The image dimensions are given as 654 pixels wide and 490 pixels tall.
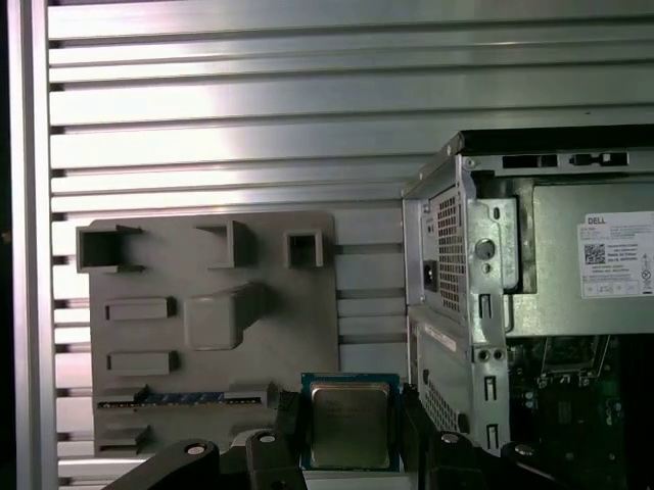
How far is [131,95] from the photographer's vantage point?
36.6 cm

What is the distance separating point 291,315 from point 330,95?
200 mm

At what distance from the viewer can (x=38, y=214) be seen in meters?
0.364

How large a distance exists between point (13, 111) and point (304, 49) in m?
0.272

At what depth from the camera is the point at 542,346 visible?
1.122 feet

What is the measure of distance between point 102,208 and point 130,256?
0.053 metres

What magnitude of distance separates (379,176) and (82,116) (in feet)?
0.908

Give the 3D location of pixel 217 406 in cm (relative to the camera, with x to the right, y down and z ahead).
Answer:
(-9.6, 13.7, 35.1)

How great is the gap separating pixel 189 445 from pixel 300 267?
252mm

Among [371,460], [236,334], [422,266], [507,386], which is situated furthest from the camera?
[422,266]

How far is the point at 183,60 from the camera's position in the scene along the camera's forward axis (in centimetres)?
36.6

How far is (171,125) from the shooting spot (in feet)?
1.196

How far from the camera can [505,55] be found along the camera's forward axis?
1.187 ft

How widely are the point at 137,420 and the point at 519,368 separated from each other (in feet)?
1.095

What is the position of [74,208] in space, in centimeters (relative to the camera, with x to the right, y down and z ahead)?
(-23.1, -3.8, 36.5)

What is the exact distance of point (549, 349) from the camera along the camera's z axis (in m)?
0.342

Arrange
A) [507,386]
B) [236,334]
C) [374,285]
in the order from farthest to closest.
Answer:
1. [374,285]
2. [236,334]
3. [507,386]

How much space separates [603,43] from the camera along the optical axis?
1.185 ft

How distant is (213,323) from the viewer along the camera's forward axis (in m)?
0.214

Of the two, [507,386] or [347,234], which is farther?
[347,234]

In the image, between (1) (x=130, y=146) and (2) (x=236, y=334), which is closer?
(2) (x=236, y=334)

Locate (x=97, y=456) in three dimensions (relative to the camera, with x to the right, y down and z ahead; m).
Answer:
(-0.207, 0.186, 0.359)

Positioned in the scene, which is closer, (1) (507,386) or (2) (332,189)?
(1) (507,386)
